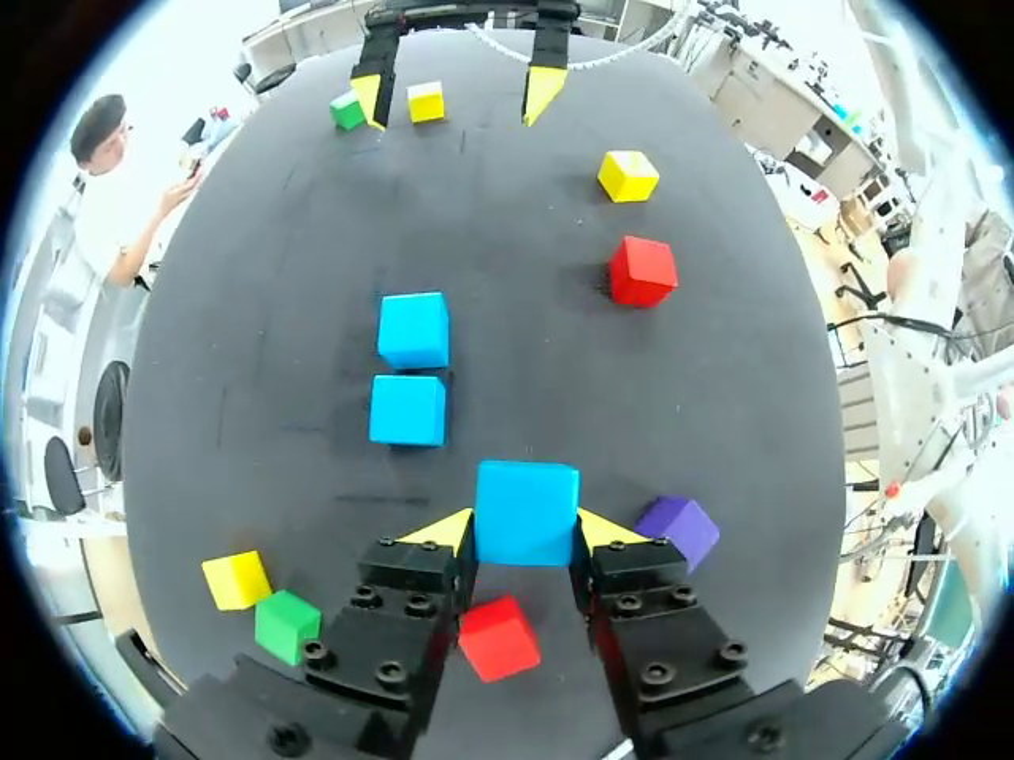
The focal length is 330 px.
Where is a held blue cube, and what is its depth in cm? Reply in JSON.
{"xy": [526, 509], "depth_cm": 9.4}
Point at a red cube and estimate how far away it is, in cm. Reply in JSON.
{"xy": [499, 638], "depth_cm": 12.0}
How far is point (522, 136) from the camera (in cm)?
22.6
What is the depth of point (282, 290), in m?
0.178
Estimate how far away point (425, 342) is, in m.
0.148
